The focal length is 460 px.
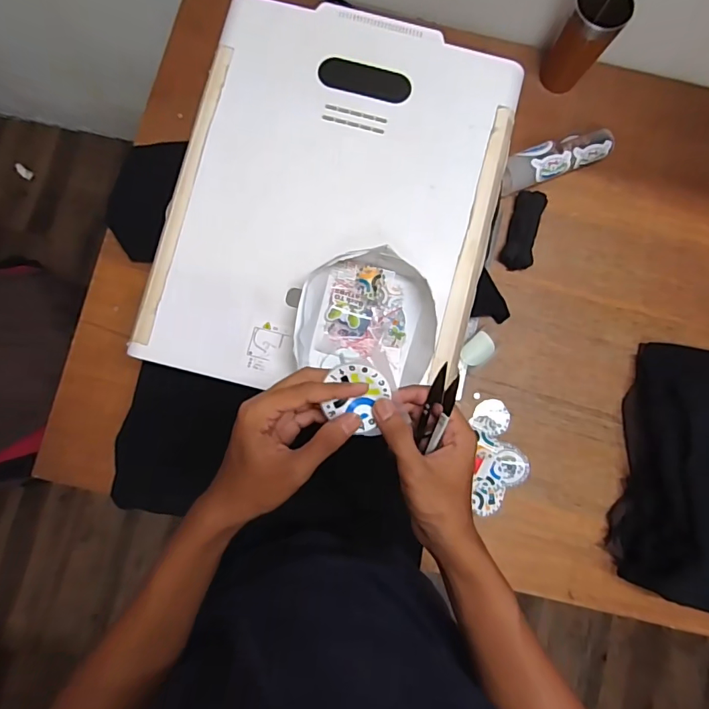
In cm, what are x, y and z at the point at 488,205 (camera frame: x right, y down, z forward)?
(17.4, -19.3, 60.6)

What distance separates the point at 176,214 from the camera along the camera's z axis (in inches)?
23.23

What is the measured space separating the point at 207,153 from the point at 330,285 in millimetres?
233

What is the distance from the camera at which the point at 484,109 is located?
610 millimetres

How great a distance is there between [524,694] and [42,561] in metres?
1.542

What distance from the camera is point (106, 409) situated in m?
0.735

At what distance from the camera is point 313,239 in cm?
58.3

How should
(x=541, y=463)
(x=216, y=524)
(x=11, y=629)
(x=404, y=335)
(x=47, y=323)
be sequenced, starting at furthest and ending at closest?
1. (x=11, y=629)
2. (x=47, y=323)
3. (x=541, y=463)
4. (x=404, y=335)
5. (x=216, y=524)

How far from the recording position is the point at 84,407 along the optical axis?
0.720 m

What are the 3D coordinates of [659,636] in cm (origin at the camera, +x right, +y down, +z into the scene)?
(97.6, 90.4, 148.8)

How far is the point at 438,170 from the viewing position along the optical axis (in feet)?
1.972

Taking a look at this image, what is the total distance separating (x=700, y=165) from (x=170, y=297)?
0.868m

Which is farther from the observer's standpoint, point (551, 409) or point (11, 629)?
point (11, 629)

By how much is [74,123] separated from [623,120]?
181.5cm

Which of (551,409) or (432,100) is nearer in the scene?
(432,100)

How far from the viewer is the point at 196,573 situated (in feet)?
1.171

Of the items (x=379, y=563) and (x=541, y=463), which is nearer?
(x=379, y=563)

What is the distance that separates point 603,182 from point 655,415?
0.387 metres

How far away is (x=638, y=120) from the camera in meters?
0.785

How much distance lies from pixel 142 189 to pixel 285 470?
615 mm

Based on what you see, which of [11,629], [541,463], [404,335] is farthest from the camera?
[11,629]

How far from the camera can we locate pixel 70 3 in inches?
59.48

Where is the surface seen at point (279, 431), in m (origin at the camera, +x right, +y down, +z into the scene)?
(-0.064, 0.066, 0.395)
